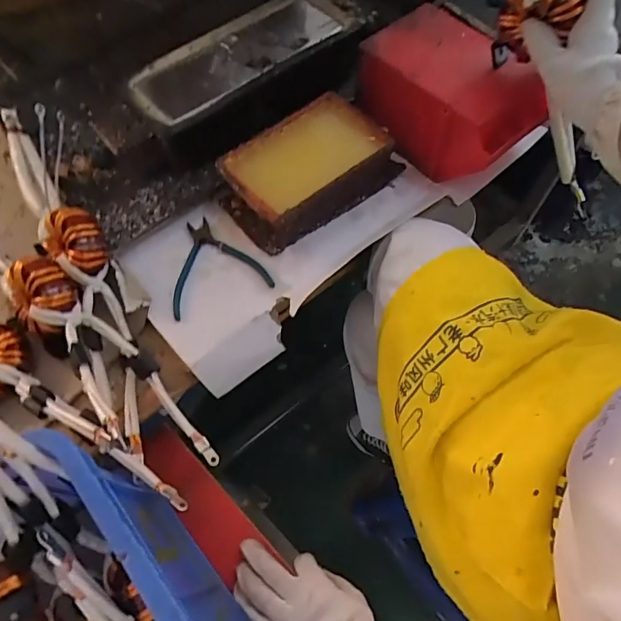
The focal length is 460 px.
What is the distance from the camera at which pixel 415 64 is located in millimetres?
591

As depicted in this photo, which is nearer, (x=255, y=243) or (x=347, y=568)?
(x=255, y=243)

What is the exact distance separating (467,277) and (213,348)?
1.031ft

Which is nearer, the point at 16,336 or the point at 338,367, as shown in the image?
the point at 16,336

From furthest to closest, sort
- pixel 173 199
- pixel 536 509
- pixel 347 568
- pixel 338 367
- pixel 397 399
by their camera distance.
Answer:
1. pixel 338 367
2. pixel 347 568
3. pixel 173 199
4. pixel 397 399
5. pixel 536 509

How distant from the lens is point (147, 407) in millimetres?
552

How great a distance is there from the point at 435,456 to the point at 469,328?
134 mm

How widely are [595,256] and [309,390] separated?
1074mm

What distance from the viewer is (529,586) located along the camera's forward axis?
1.197ft

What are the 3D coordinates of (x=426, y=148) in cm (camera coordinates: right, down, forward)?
(15.6, -21.8, 61.5)

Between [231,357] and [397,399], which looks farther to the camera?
[231,357]

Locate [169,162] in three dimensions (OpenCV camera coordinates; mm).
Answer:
(-201, -210, 653)

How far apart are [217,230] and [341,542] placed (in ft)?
2.805

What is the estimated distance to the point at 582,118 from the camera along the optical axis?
0.526 meters

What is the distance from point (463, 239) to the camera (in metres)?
0.571

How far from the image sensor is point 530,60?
0.539 metres

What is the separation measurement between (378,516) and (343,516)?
24.0 cm

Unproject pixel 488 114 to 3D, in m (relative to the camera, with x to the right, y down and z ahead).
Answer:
(0.211, -0.232, 0.541)

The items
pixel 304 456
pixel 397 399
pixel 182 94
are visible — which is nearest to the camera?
pixel 397 399

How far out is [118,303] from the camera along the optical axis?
0.571 meters

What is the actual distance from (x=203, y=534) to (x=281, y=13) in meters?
0.771

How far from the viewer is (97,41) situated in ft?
3.487

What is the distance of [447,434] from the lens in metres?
0.442
